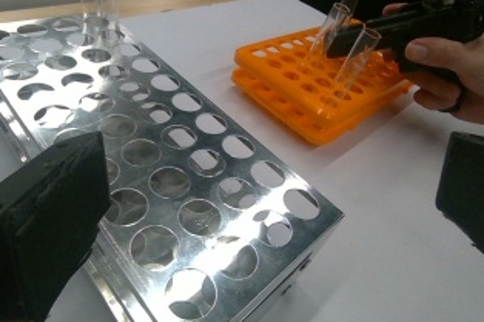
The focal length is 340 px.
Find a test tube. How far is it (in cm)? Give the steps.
Pixel: (367, 40)
Opposite edges: (336, 96), (373, 29)
Span in the image = √((373 − 336)² + (96 − 29)²) = 77 px
Real span ≈ 6.3 cm
Depth = focal length × real span / span in the image = 340 × 6.3 / 77 = 27.8 cm
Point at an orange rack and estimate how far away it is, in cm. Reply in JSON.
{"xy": [293, 88], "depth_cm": 29.9}
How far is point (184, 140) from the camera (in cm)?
18.2
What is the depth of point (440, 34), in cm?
28.9
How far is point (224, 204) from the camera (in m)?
0.157
